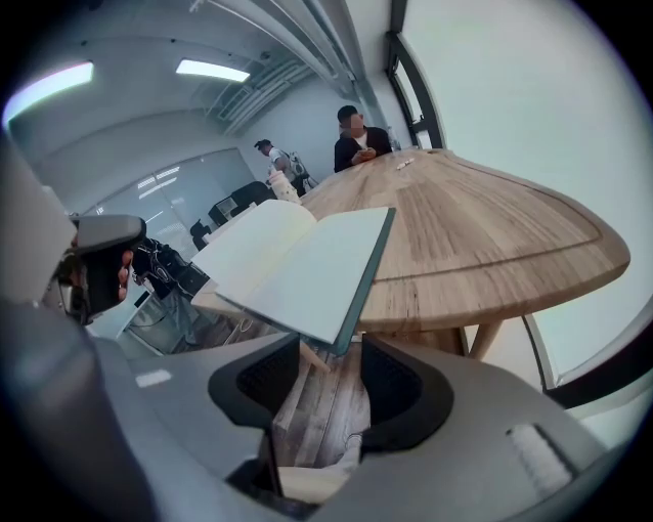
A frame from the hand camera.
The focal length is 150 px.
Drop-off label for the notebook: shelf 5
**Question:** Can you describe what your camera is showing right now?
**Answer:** A notebook with a dark green cover sits at the edge of a wooden table in front of the gripper, with two people further back in a white-walled room.

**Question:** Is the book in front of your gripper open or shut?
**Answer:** The book is open, showing blank pages.

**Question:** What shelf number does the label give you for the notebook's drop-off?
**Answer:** Shelf 5

**Question:** The person at x=357, y=137 — depth? Measure in inches.
**Answer:** 43.6 in

**Question:** which is nearer, the spot at x=353, y=267 or the spot at x=206, y=309
**Answer:** the spot at x=353, y=267

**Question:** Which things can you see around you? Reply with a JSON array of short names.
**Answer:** ["notebook", "wooden table", "seated person in dark jacket", "person standing in the background", "ceiling lights", "ceiling pipes", "gripper jaws"]

**Question:** which is deeper the spot at x=403, y=212 or the spot at x=217, y=234
**Answer:** the spot at x=217, y=234

